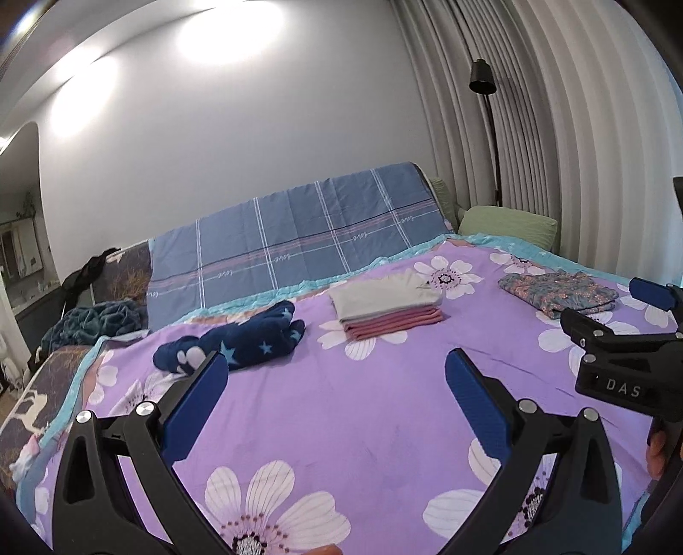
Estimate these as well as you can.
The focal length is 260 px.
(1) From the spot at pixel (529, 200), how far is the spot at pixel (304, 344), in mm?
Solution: 1180 mm
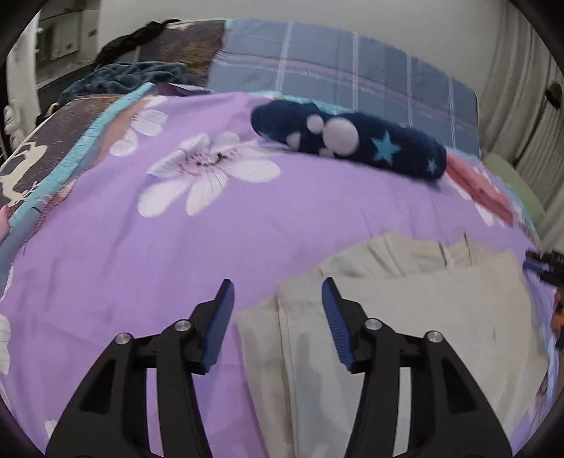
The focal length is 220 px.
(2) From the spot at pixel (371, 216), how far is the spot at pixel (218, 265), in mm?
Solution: 179 mm
